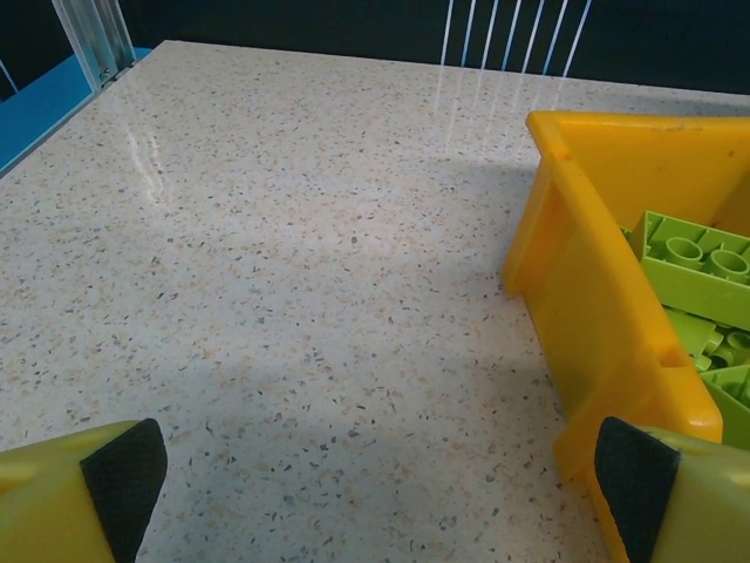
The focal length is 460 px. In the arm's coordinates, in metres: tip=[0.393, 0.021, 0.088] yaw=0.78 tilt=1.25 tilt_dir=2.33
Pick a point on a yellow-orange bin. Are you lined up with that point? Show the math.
Yellow-orange bin: at (609, 305)
Spot straight below the gripper: (366, 550)
Offset right in the image ≈ 0.065 m
Offset up in the image ≈ 0.046 m
Image right, in the arm's axes = (cos(yaw), sin(yaw)) = (cos(0.78), sin(0.78)) = (0.711, 0.703)
Image up, in the arm's axes = (-sin(yaw), cos(yaw)) = (-0.703, 0.711)
Move = offset right × image right + offset up × image up = 0.065 × (0.711, 0.703) + 0.046 × (-0.703, 0.711) = (0.014, 0.078) m
Target = tip + move = (0.393, 0.021) + (0.014, 0.078) = (0.407, 0.099) m
Length of the move = √(0.014² + 0.078²) = 0.079 m
Lined up (within 0.02 m)? 0.079 ≥ 0.02, so no
